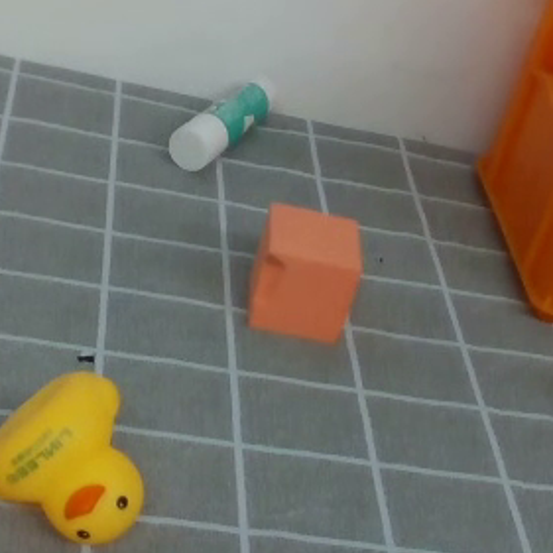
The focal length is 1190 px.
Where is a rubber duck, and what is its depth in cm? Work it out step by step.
Pixel: (48, 457)
Edges: (11, 416), (143, 490)
Span in pixels = √((143 - 11)² + (490 - 416)²) = 151 px
Real span ≈ 4.5 cm
Distance = focal length · real span / span in pixels = 1190 · 4.5 / 151 = 35.5 cm
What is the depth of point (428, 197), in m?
0.585
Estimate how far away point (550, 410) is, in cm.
46.8
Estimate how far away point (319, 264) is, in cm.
44.6
